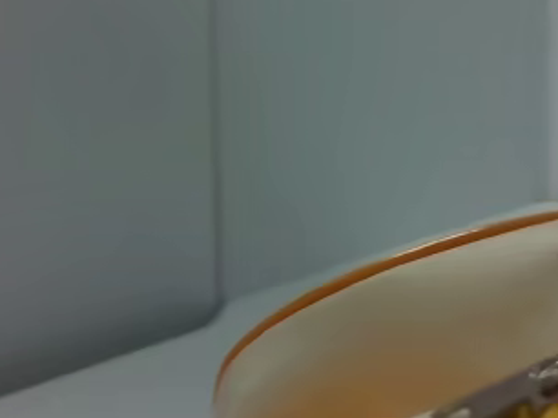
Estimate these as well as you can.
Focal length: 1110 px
Input: Could you tell me how far apart point [475, 125] and point [15, 353] really are?
Options: 28.0 centimeters | 19.5 centimeters | 13.5 centimeters | 40.4 centimeters
Output: 40.4 centimeters
Input: At what distance from the camera does point [95, 298] appear?
Options: 33.8 centimeters | 120.0 centimeters | 225.9 centimeters | 63.7 centimeters
Output: 63.7 centimeters
Input: Does point [86, 24] appear closer to the camera than point [367, 165] in this picture?
Options: No | Yes
Output: Yes
Input: Which is farther away in this picture, point [15, 353] or point [475, 125]?
Options: point [475, 125] | point [15, 353]
Output: point [475, 125]
